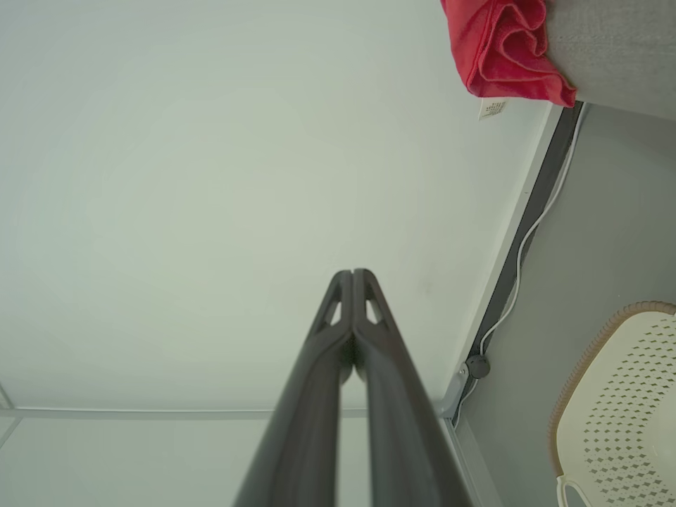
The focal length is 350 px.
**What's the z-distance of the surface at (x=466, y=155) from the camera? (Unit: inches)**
The camera is 24.4 inches from the surface at (x=466, y=155).

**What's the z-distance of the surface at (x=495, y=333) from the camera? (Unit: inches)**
The camera is 32.1 inches from the surface at (x=495, y=333).

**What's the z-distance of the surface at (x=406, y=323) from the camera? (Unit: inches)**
The camera is 31.9 inches from the surface at (x=406, y=323).

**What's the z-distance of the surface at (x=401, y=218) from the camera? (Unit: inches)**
The camera is 26.5 inches from the surface at (x=401, y=218).

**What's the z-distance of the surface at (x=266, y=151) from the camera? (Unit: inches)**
The camera is 23.1 inches from the surface at (x=266, y=151).

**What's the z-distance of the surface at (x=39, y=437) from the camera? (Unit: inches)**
The camera is 31.2 inches from the surface at (x=39, y=437).

